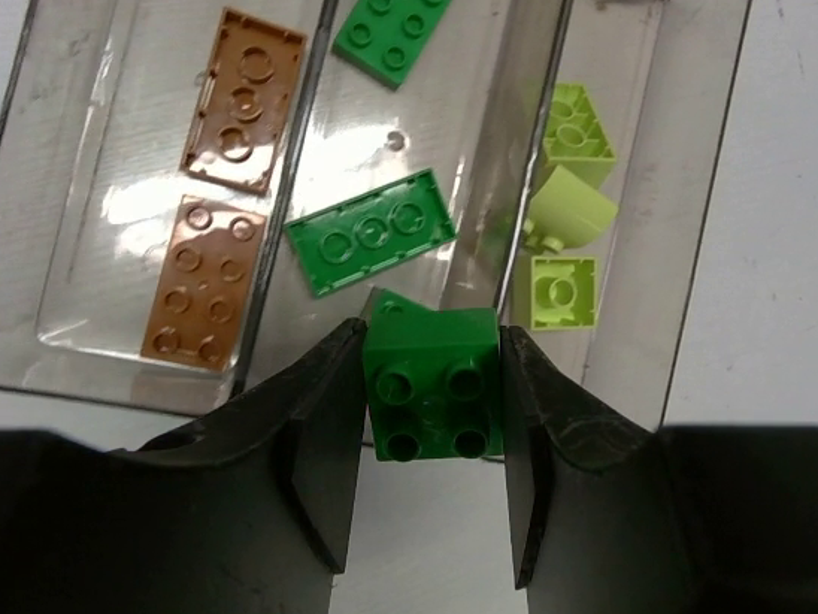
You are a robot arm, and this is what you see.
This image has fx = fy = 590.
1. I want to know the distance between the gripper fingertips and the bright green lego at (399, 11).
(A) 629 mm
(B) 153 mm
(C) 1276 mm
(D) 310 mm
B
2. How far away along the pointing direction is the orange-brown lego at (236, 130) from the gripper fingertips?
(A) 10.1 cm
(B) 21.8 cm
A
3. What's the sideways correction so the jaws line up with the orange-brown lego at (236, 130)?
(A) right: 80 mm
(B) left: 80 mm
B
